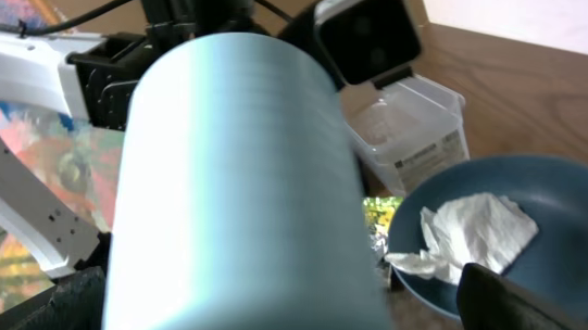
How far left or right should I steer the arm to line up with the large dark blue bowl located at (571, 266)? 25.4 cm to the right
